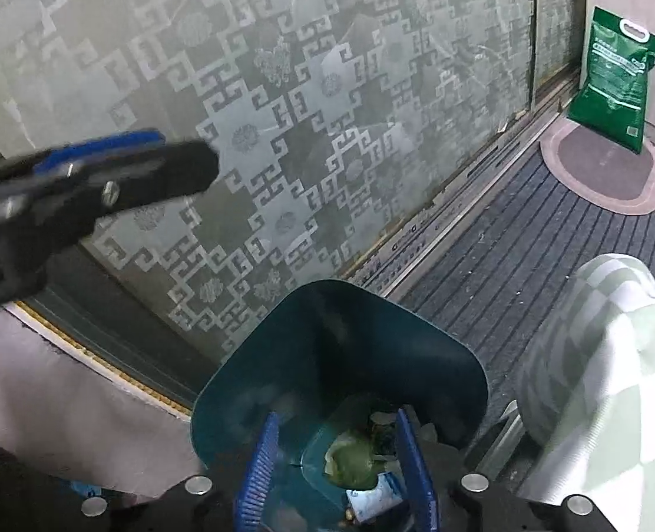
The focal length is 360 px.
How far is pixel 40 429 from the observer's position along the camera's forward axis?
221mm

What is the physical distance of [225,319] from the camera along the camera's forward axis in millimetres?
410

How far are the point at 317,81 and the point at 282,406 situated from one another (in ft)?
1.280

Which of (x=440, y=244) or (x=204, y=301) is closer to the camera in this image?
(x=204, y=301)

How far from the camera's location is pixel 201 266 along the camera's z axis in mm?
350

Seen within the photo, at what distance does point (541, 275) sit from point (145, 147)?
70.5cm

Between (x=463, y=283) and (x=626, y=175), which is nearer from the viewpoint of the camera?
(x=463, y=283)

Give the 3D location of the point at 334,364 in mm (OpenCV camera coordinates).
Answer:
(10, 132, 474)

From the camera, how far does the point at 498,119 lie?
66.1cm

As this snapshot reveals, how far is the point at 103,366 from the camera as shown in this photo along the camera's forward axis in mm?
273

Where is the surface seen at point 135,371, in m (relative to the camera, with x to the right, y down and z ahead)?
(-0.194, 0.099, 0.314)

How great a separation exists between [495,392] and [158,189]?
22.38 inches

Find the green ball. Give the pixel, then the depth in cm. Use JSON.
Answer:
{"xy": [352, 462], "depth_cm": 47.9}

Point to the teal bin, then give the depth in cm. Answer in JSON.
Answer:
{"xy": [278, 349], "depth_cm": 38.1}

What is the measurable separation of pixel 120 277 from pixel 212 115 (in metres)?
0.162

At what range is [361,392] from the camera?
543 mm

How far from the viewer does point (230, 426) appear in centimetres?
35.8

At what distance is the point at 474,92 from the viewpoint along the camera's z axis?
54.6 cm

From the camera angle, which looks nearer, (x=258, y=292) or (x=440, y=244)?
(x=258, y=292)
